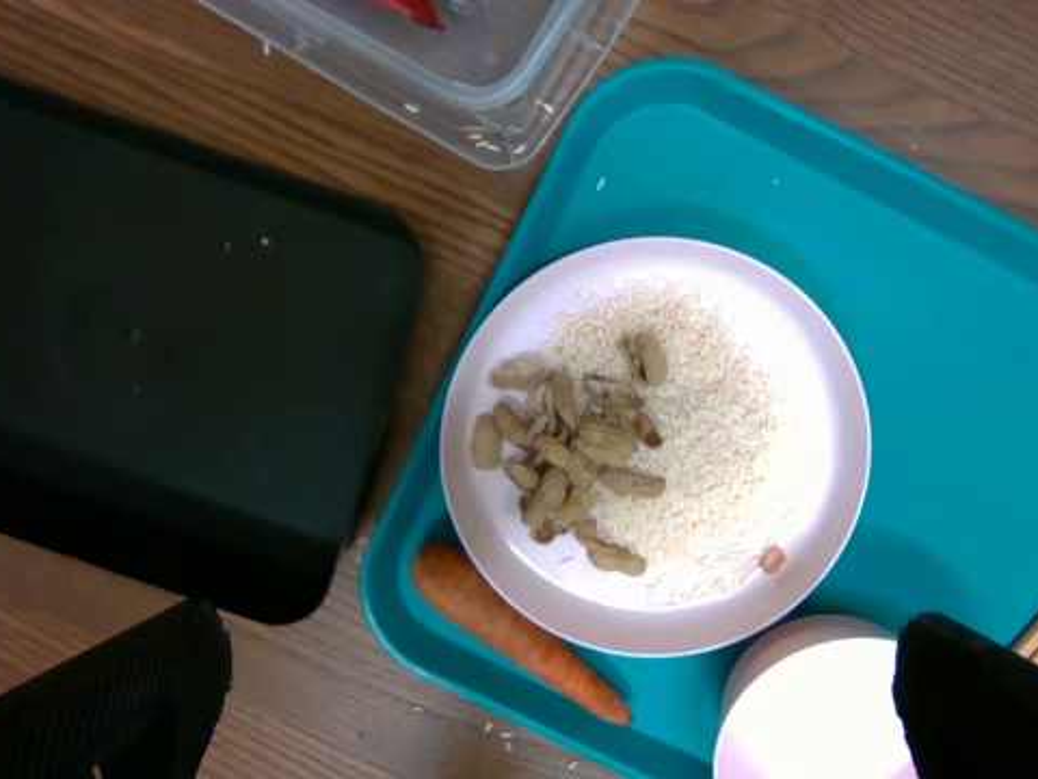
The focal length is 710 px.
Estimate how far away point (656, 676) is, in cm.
33.9
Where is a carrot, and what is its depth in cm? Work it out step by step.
Pixel: (455, 587)
Edges: (418, 554), (608, 721)
Apparent size = √((608 − 418)² + (721 − 554)²) = 253 px
Real size ≈ 12.0 cm
Distance = focal length × real size ÷ apparent size = 710 × 12.0 ÷ 253 = 33.7 cm
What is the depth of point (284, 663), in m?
0.348
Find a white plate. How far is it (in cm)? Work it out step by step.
Pixel: (589, 604)
Edges: (442, 446), (868, 446)
Apparent size = 868 − 442 = 426 px
Real size ≈ 18.6 cm
Distance = focal length × real size ÷ apparent size = 710 × 18.6 ÷ 426 = 31.0 cm
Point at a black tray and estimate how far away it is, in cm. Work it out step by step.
Pixel: (141, 314)
Edges: (24, 539), (161, 134)
Apparent size = √((161 − 24)² + (539 − 134)²) = 428 px
Real size ≈ 20.1 cm
Distance = focal length × real size ÷ apparent size = 710 × 20.1 ÷ 428 = 33.3 cm
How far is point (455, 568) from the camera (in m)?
0.315
